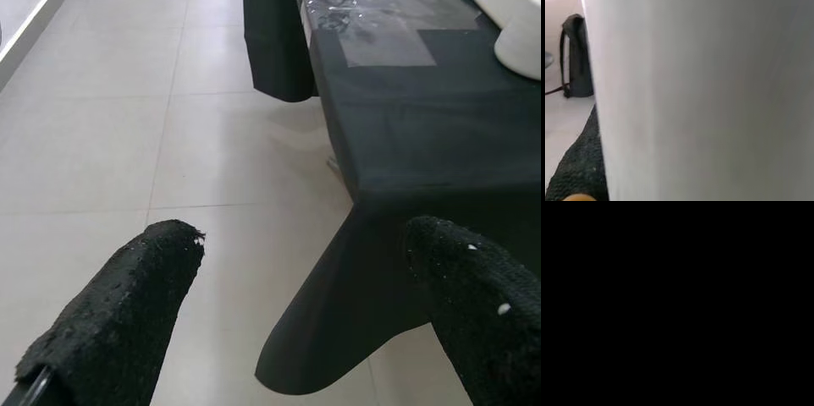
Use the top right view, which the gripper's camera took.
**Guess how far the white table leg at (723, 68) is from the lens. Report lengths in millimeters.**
43 mm

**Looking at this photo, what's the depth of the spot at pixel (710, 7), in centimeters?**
3.9 cm

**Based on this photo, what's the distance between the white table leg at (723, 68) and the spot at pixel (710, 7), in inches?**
0.3 in

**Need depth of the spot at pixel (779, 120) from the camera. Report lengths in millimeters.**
46 mm

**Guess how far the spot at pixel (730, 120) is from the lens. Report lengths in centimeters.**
4.7 cm

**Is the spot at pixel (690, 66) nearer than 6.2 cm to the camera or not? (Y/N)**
Y

